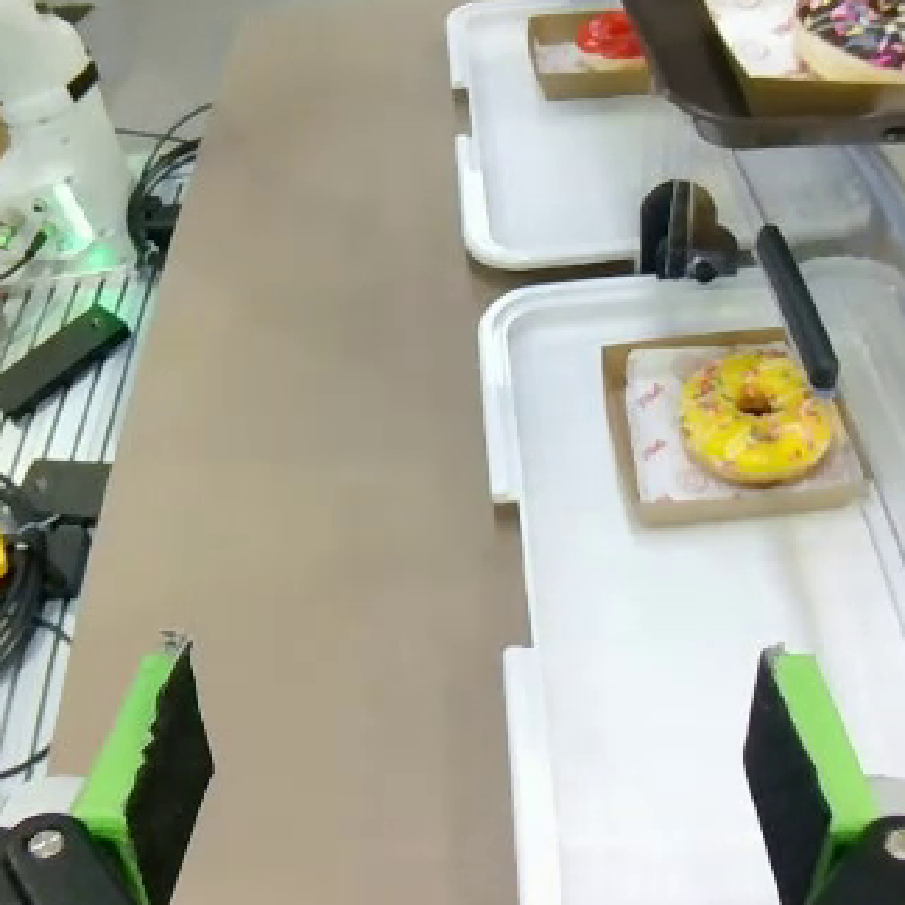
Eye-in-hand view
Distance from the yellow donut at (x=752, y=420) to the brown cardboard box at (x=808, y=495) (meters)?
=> Roughly 0.056m.
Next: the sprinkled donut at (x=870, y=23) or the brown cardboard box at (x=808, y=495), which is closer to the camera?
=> The sprinkled donut is nearer the lens.
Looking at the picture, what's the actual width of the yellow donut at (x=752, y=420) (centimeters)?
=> Close to 9.0cm.
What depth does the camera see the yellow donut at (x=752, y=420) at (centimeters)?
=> I'd say 57.2cm.
